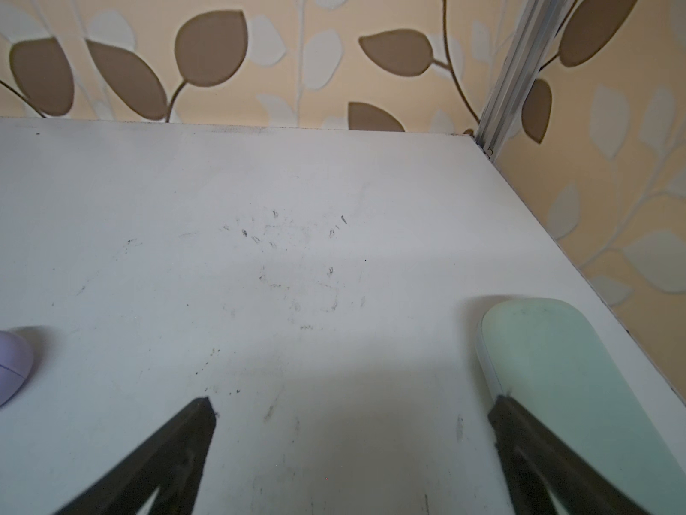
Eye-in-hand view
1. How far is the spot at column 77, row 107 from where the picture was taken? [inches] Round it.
approximately 17 inches
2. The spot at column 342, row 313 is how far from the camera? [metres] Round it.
approximately 0.23 metres
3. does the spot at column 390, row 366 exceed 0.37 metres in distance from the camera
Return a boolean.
false
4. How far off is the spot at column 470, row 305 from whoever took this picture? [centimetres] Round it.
approximately 24 centimetres
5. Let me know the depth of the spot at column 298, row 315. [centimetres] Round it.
approximately 23 centimetres
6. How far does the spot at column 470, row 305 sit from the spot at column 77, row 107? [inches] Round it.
approximately 22 inches
